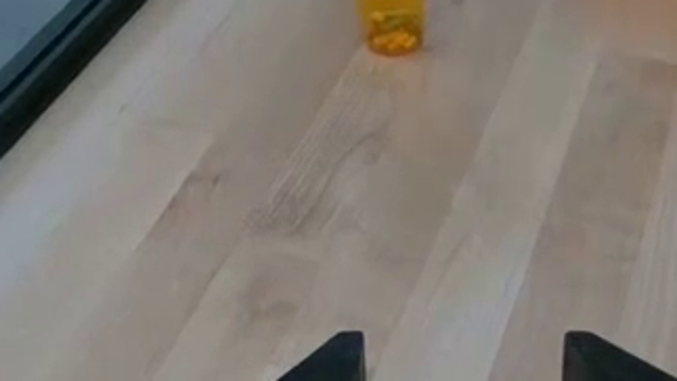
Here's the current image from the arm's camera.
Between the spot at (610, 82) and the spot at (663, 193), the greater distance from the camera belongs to the spot at (610, 82).
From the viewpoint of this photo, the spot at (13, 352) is 13 inches away.
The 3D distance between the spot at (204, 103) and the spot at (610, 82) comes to 9 inches.
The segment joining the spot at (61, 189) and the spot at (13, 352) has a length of 4 inches.
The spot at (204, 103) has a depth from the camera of 16 inches.
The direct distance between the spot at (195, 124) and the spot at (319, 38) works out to 4 inches.
